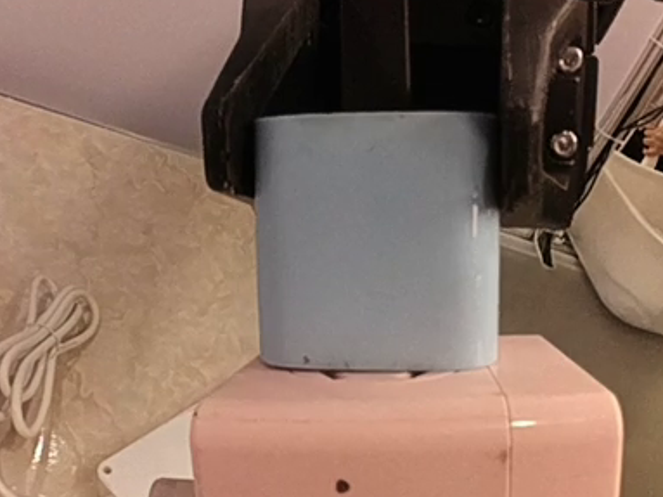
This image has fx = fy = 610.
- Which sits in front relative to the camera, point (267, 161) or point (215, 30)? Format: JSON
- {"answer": "point (267, 161)"}
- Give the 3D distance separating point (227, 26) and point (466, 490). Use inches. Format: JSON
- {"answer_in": 29.1}
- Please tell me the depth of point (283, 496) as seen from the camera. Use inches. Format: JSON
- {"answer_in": 3.0}
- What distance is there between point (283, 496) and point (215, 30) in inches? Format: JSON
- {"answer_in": 29.0}
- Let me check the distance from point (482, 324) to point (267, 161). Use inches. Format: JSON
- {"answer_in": 1.7}
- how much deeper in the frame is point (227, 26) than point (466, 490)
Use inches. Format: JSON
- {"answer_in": 25.8}
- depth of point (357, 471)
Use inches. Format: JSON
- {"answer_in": 3.0}
